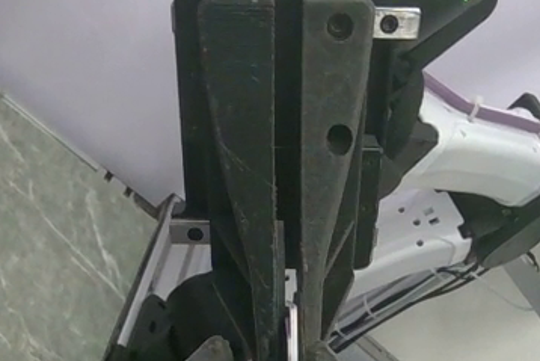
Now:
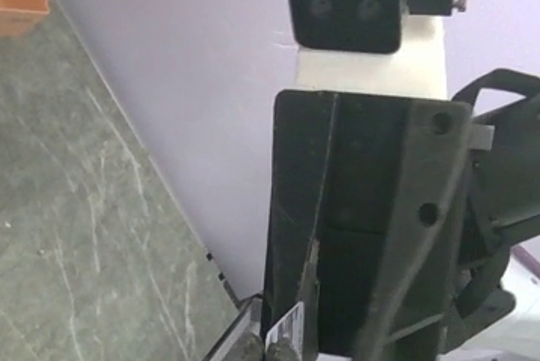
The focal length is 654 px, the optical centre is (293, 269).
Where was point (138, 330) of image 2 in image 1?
[53, 283]
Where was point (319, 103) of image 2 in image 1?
moved
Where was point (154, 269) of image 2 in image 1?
[50, 215]
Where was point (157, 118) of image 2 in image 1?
out of view
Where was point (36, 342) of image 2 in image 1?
out of view
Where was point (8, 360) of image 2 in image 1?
out of view
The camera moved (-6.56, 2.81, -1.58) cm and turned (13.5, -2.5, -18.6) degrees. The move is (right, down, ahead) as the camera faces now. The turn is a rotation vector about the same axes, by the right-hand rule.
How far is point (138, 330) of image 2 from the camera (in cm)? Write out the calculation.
Match in image 1: (53, 283)
Lens distortion: small
Corrected for the turn = (53, 283) rotated by (-13.5, 2.5, 18.6) degrees = (63, 362)
Disparity in x = 63 - 138 = -75 px
Pixels from centre = 63 - 293 = -230 px
Depth = (focal length * move right - pixels from centre * move ahead) / disparity = (654 * (-6.56) - (-230) * (-1.58)) / (-75) = (-4290.24 - 363.4) / (-75) = -4653.64 / (-75) = 62.0 cm
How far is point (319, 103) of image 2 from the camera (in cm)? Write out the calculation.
Match in image 1: it moved, so can't triangulate
Depth by eye ≈ 23.0 cm
